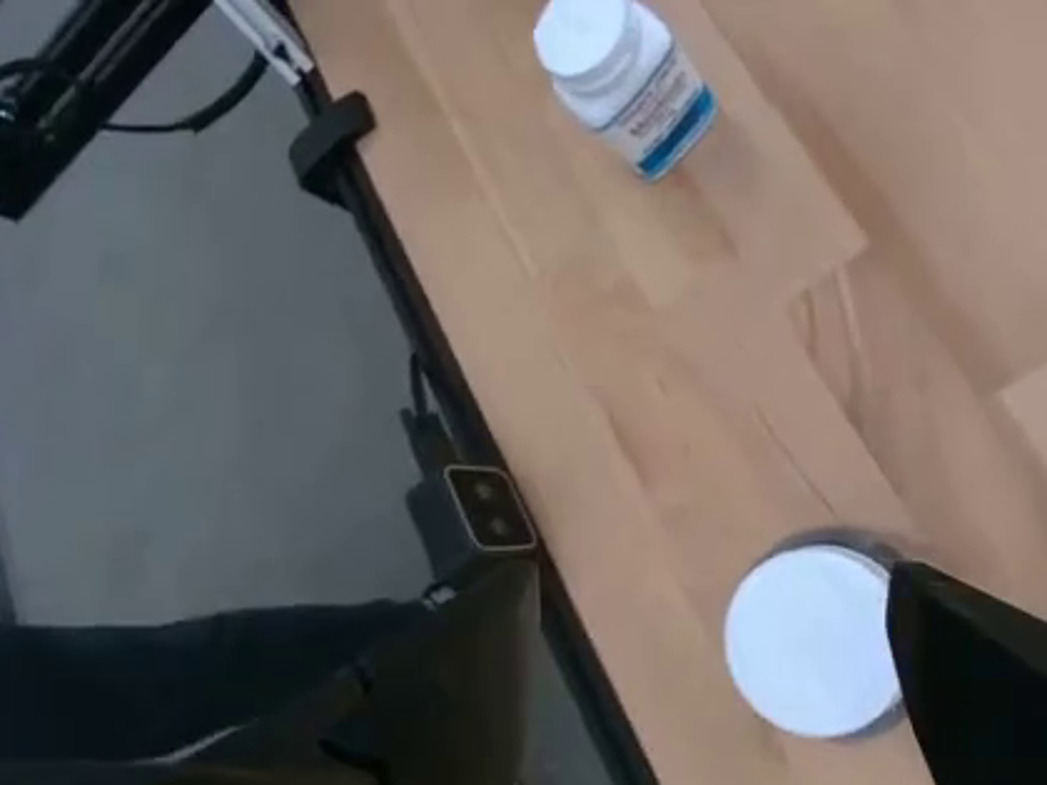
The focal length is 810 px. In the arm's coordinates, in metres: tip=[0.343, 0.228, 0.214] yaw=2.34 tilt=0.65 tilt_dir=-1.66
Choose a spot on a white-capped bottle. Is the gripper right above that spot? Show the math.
White-capped bottle: pixel (811, 641)
Going straight down, the gripper lands at: (936, 565)
Error right in the picture ≈ -0.017 m
Error up in the picture ≈ -0.018 m
Picture right, in the arm's axes = (cos(yaw), sin(yaw)) = (cos(2.34), sin(2.34)) = (-0.696, 0.718)
Picture up, in the arm's axes = (-sin(yaw), cos(yaw)) = (-0.718, -0.696)
Move = error right × picture right + error up × picture up = -0.017 × (-0.696, 0.718) + (-0.018) × (-0.718, -0.696) = (0.025, 0.000) m
New position = tip + move = (0.343, 0.228) + (0.025, 0.000) = (0.368, 0.228) m
Distance to move = √(0.025² + 0.000²) = 0.025 m
Lined up (within 0.02 m)? 0.025 ≥ 0.02, so no
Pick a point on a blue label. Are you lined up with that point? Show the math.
Blue label: pixel (679, 130)
Going straight down, the gripper lands at: (936, 565)
Error right in the picture ≈ -0.097 m
Error up in the picture ≈ 0.190 m
Picture right, in the arm's axes = (cos(yaw), sin(yaw)) = (cos(2.34), sin(2.34)) = (-0.696, 0.718)
Picture up, in the arm's axes = (-sin(yaw), cos(yaw)) = (-0.718, -0.696)
Move = error right × picture right + error up × picture up = -0.097 × (-0.696, 0.718) + 0.190 × (-0.718, -0.696) = (-0.069, -0.202) m
New position = tip + move = (0.343, 0.228) + (-0.069, -0.202) = (0.274, 0.026) m
Distance to move = √((-0.069)² + (-0.202)²) = 0.213 m
Lined up (within 0.02 m)? 0.213 ≥ 0.02, so no
